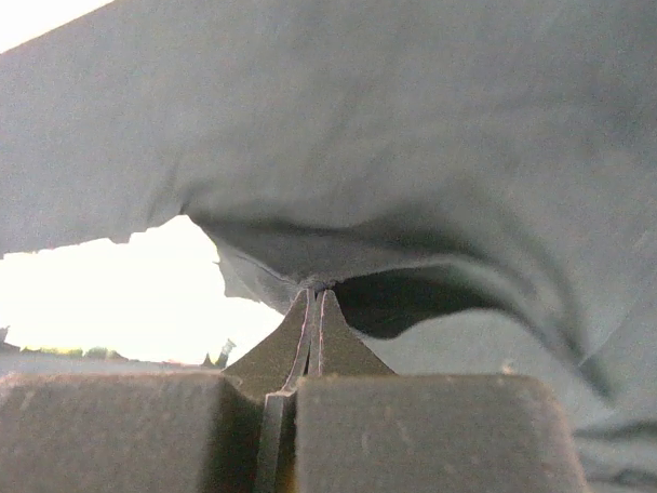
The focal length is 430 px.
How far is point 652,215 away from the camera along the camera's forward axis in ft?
0.581

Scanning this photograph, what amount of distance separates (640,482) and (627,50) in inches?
9.62

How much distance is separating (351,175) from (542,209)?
0.088 metres

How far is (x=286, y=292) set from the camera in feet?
0.794

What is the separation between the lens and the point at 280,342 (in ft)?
0.317

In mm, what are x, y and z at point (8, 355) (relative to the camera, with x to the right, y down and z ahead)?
(-257, 87, 341)

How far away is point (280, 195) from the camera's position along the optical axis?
214 mm

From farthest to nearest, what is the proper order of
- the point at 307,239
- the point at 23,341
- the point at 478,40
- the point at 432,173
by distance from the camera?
the point at 23,341
the point at 307,239
the point at 432,173
the point at 478,40

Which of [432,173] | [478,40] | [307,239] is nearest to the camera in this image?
[478,40]

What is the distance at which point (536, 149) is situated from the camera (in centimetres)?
17.6

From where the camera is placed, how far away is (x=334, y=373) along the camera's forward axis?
0.256 ft

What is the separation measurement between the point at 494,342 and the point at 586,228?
0.077 metres

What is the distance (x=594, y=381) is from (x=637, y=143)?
130 mm

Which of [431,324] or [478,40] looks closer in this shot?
[478,40]

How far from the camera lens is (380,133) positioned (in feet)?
0.615

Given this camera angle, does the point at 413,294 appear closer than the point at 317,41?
No

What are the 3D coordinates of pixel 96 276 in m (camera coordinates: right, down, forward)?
(-0.150, 0.019, 0.275)

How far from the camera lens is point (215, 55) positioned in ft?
0.615

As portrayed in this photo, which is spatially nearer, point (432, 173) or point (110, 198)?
point (432, 173)

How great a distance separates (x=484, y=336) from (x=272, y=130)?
0.154 metres

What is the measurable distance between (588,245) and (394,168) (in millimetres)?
95

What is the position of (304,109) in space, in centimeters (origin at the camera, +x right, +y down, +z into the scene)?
(-1.1, -6.1, 19.0)

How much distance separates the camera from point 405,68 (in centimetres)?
17.2
